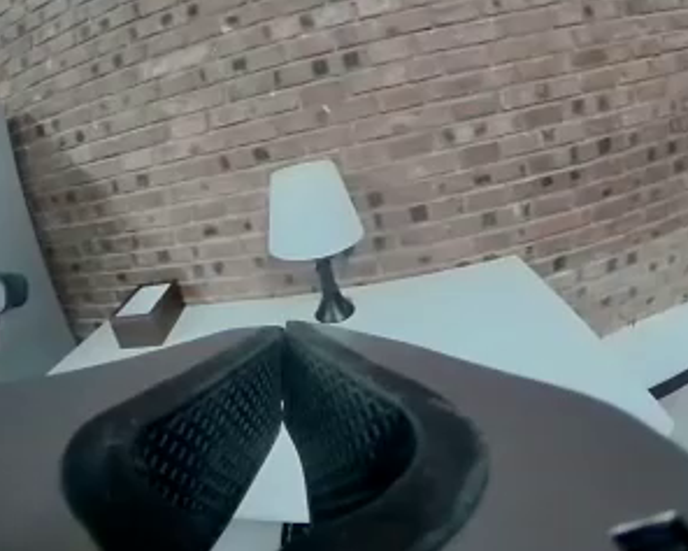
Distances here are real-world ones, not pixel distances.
Question: Measure how far the spot at (x=466, y=75) and the spot at (x=294, y=96) are from each other.
Answer: 427 mm.

Question: Camera distance of the spot at (x=412, y=38)?
Answer: 698 mm.

Question: What's the 3D distance the spot at (x=117, y=24) to the spot at (x=535, y=354)?
Answer: 1247 mm.

Question: Please determine whether the spot at (x=354, y=438) is closer to the camera than the spot at (x=294, y=96). Write 1 for yes and 0 for no.
Answer: 1

